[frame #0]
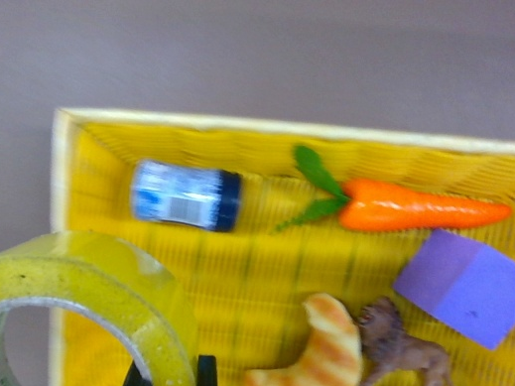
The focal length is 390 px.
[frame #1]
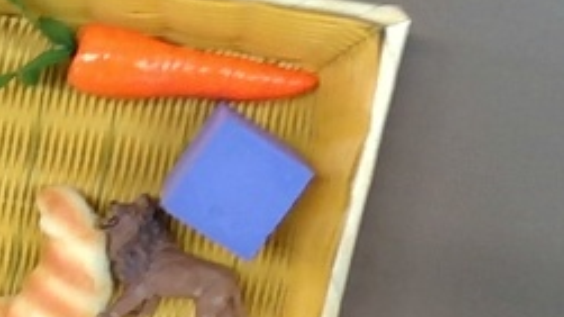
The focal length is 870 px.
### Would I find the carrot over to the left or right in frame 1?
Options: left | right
left

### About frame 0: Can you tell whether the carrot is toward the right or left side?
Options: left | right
right

